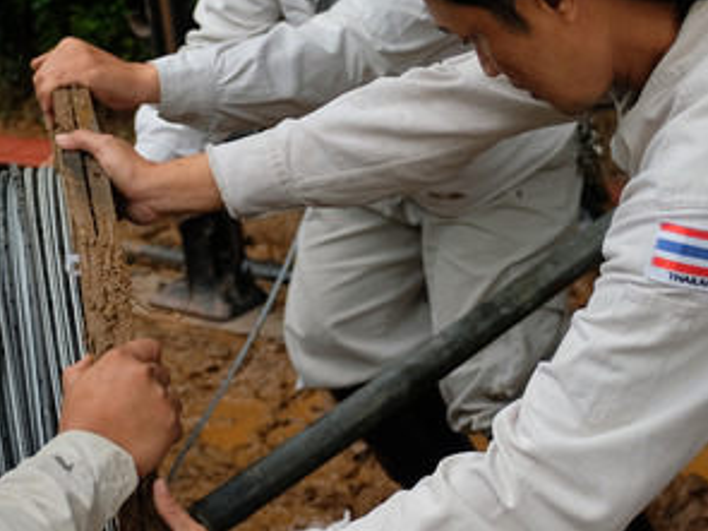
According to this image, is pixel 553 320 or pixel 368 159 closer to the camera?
pixel 368 159

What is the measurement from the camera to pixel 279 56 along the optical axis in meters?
2.93

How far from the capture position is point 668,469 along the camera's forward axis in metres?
1.99

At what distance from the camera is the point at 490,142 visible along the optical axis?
2.62m

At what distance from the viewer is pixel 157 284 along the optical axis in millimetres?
5010

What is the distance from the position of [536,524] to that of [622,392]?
21 centimetres

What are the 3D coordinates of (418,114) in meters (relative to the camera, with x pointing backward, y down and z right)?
(-2.58, -0.26, 0.11)

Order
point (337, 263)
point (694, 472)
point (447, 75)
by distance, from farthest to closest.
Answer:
point (694, 472), point (337, 263), point (447, 75)

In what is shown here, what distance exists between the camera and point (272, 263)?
5.01 meters

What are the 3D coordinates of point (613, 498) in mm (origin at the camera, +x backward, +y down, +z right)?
(-1968, 289, 316)

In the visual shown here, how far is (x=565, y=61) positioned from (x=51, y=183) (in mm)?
1112

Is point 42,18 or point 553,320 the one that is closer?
point 553,320

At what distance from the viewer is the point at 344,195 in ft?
8.82

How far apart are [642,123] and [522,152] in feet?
3.25

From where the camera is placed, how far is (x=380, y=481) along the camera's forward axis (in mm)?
4049

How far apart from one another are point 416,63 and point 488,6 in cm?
102

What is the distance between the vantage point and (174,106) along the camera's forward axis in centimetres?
295

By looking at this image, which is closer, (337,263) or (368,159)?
(368,159)

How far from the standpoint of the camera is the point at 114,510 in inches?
78.0

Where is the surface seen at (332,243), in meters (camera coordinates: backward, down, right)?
(-3.28, -0.05, -0.05)

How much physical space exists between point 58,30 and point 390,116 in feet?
12.0

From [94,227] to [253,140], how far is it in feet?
1.50

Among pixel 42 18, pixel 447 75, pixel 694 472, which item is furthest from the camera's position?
pixel 42 18
